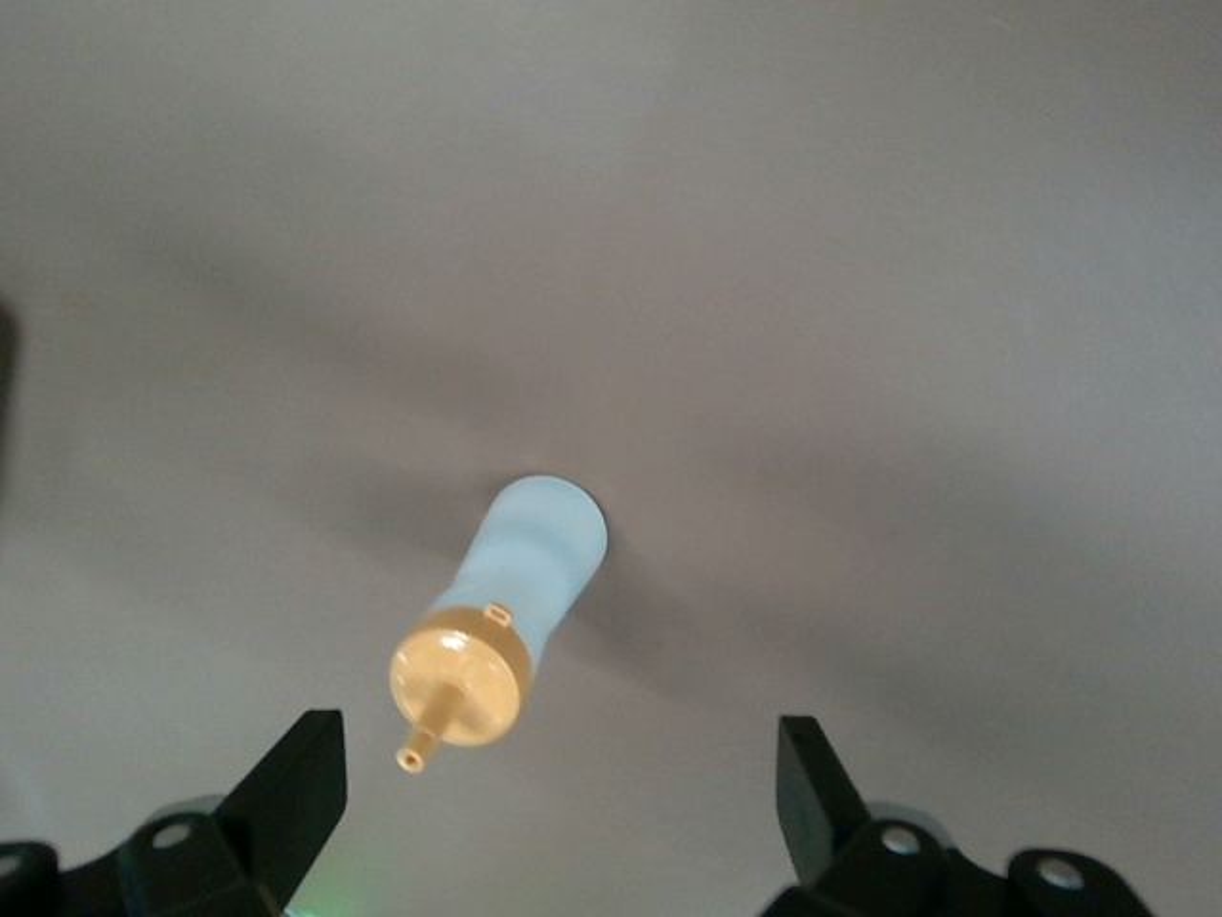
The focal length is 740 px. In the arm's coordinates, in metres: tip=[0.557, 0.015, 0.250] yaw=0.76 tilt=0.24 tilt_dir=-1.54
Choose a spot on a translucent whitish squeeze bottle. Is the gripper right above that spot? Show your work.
Translucent whitish squeeze bottle: pixel (464, 669)
Going straight down, the gripper lands at: (664, 438)
Gap right in the image ~ -0.060 m
Gap up in the image ~ -0.048 m
Image right, in the arm's axes = (cos(yaw), sin(yaw)) = (cos(0.76), sin(0.76)) = (0.725, 0.689)
Image up, in the arm's axes = (-sin(yaw), cos(yaw)) = (-0.689, 0.725)
Move = gap right * image right + gap up * image up = -0.060 * (0.725, 0.689) + (-0.048) * (-0.689, 0.725) = (-0.010, -0.076) m
Goal = tip + move = (0.557, 0.015) + (-0.010, -0.076) = (0.547, -0.061) m
Length of the move = sqrt((-0.010)**2 + (-0.076)**2) = 0.077 m
Lined up (within 0.02 m)? 0.077 >= 0.02, so no
